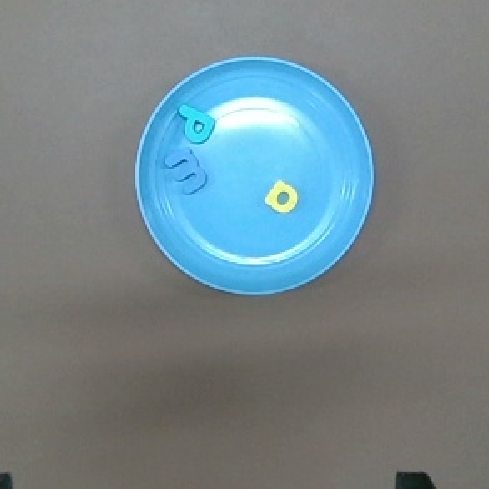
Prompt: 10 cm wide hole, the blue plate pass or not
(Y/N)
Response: N.

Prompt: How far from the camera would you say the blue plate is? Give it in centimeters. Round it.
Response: Approx. 55 cm.

